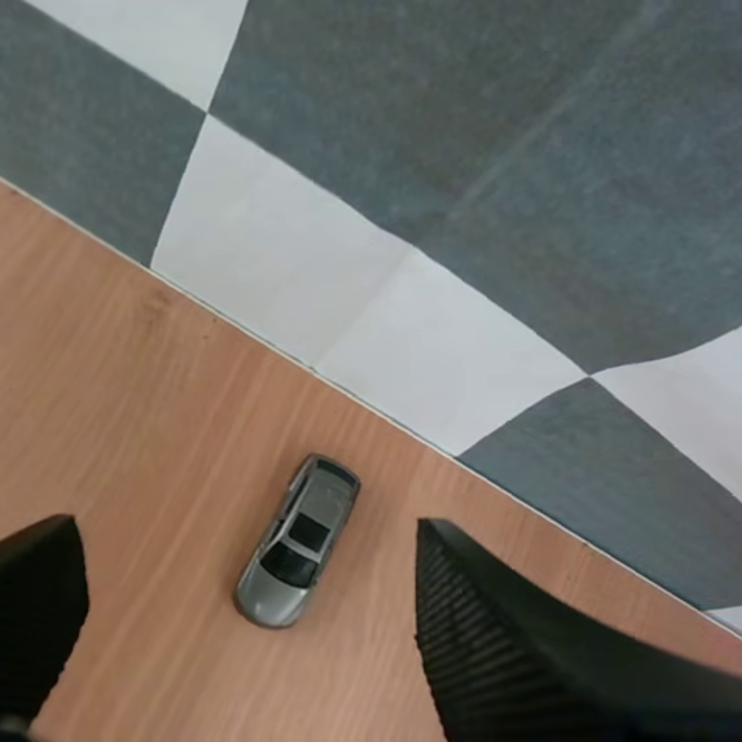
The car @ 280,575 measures 1.0 inches across.
